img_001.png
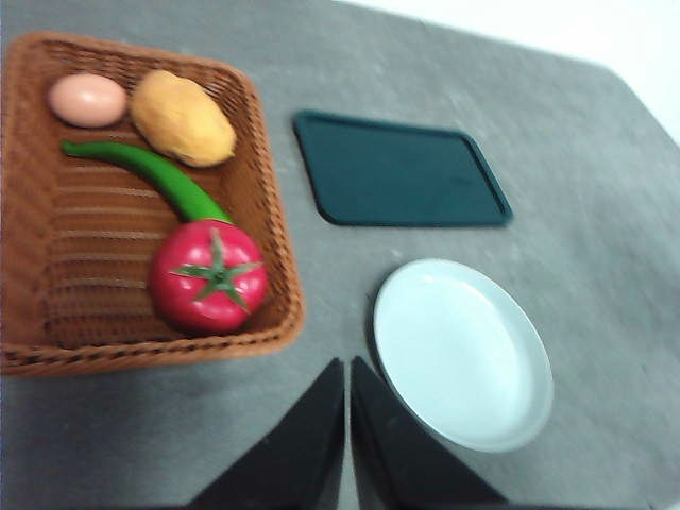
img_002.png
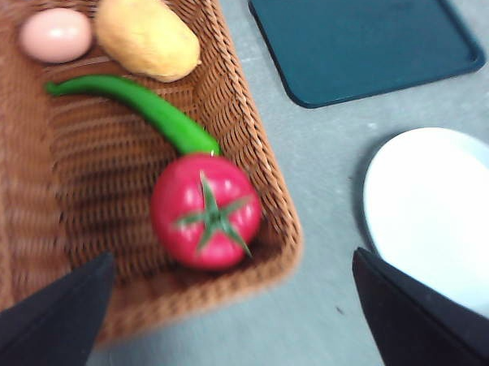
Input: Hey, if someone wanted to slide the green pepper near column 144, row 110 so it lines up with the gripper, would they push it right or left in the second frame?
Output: Right
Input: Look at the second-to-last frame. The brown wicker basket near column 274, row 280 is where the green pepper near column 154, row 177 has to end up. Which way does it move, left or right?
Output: Right
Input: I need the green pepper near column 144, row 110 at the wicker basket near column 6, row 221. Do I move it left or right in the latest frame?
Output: Left
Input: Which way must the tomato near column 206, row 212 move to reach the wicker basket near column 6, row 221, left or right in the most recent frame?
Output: Left
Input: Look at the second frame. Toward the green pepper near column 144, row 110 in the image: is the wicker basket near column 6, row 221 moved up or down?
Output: Up
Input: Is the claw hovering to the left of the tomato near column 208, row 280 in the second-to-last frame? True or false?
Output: False
